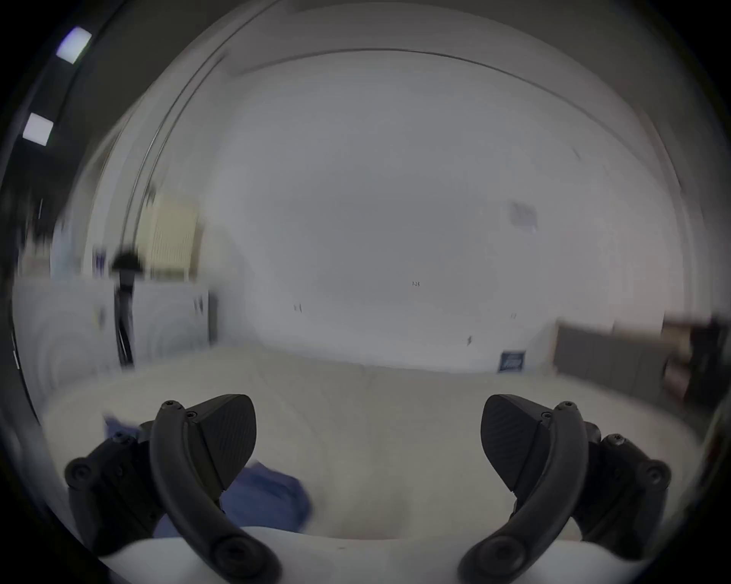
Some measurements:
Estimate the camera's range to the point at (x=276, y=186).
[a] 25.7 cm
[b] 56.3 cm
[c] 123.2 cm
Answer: c
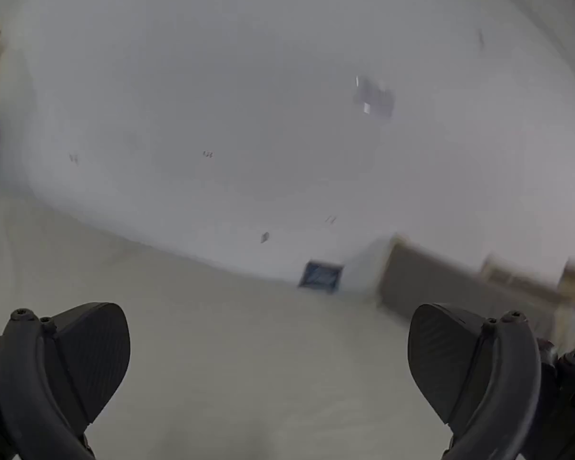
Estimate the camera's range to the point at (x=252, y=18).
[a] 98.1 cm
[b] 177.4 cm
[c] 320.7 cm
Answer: a
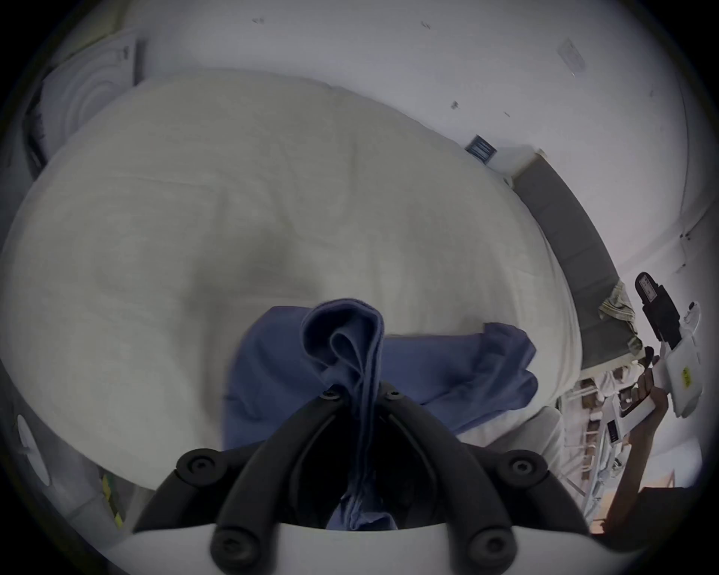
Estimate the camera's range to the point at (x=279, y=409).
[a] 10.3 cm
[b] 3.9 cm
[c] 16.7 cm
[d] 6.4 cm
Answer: c
